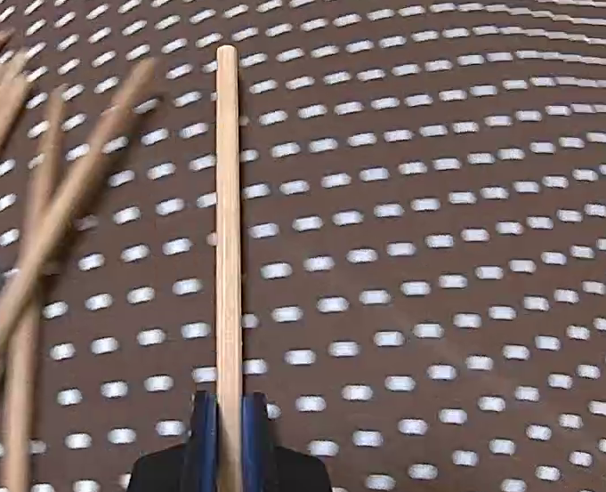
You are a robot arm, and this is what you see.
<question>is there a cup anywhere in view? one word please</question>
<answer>no</answer>
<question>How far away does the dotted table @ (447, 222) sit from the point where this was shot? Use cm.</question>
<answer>Somewhere near 15.8 cm.</answer>
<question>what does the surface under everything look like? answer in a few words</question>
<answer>brown with rows of white dashes</answer>
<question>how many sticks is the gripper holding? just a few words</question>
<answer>just one stick</answer>
